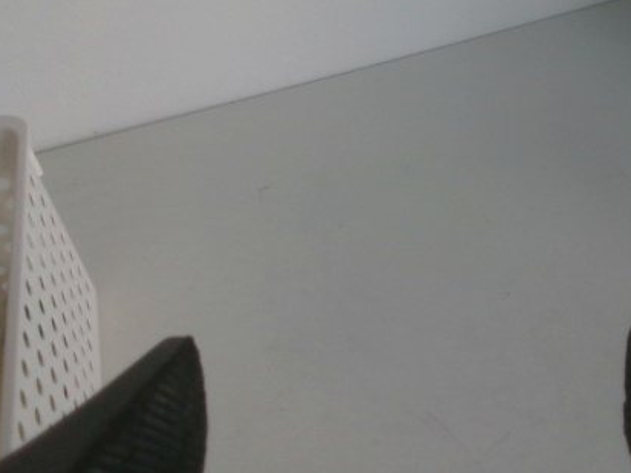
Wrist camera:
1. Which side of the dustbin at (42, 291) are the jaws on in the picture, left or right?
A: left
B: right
B
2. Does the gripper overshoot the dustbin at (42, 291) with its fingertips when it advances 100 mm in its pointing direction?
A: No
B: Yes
A
